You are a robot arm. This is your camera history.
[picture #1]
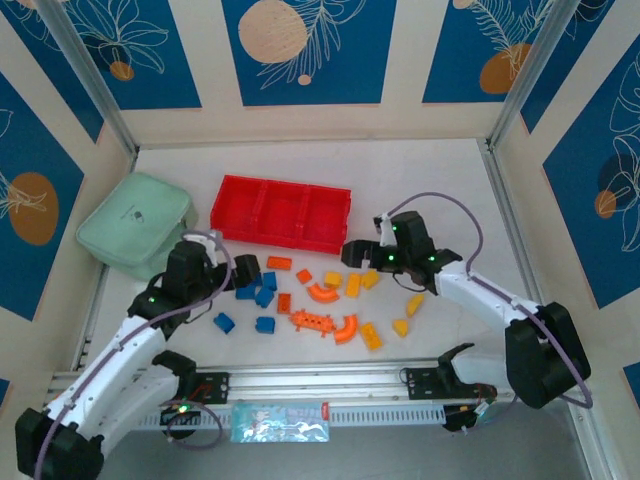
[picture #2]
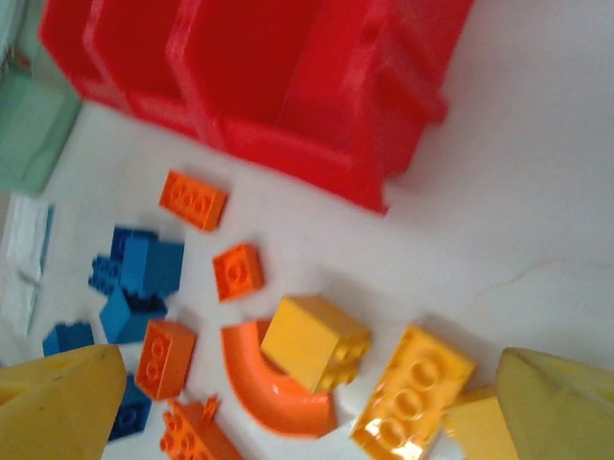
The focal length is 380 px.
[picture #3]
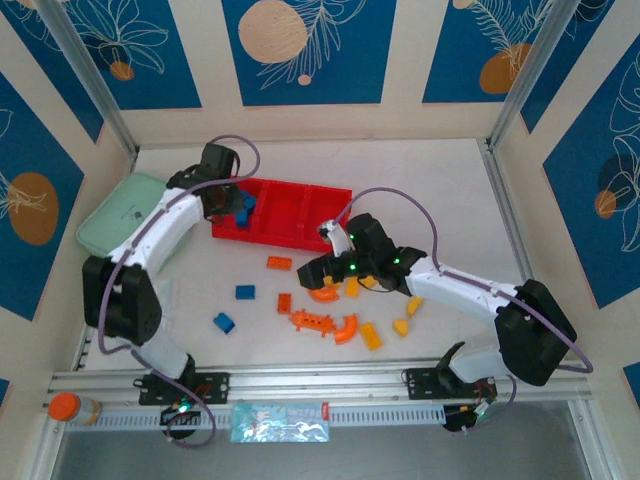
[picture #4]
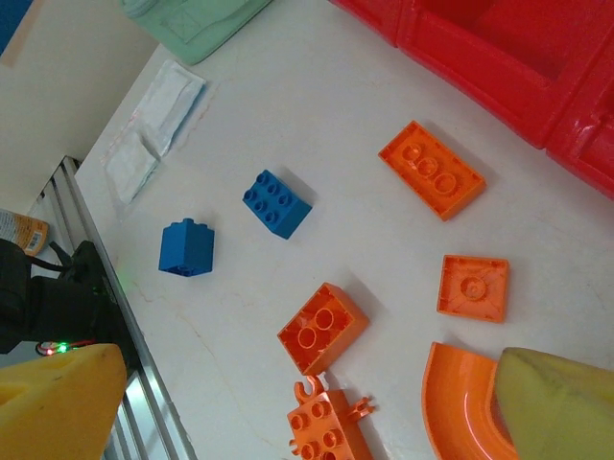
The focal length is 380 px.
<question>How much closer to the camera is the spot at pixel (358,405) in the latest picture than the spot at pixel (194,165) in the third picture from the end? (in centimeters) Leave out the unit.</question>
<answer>8.7</answer>
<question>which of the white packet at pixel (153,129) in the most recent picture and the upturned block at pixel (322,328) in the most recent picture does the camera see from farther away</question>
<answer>white packet</answer>
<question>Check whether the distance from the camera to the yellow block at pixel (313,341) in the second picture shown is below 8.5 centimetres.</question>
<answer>no</answer>
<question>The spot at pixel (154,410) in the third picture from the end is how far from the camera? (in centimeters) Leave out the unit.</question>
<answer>29.5</answer>
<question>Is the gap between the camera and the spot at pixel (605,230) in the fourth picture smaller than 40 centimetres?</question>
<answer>yes</answer>
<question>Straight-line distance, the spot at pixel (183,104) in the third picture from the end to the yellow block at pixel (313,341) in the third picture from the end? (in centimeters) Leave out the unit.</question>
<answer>17.1</answer>
